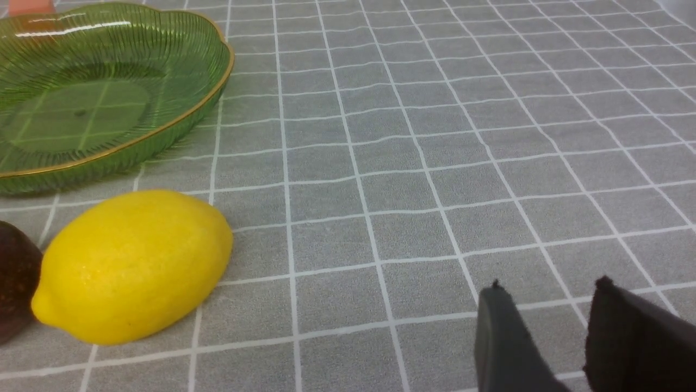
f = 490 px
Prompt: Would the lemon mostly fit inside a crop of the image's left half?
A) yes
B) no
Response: A

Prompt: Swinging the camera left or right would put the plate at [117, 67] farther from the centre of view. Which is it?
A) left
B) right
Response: B

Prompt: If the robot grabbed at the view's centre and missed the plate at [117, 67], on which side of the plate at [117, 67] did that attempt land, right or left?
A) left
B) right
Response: B

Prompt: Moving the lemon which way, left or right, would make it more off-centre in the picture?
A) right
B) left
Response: B

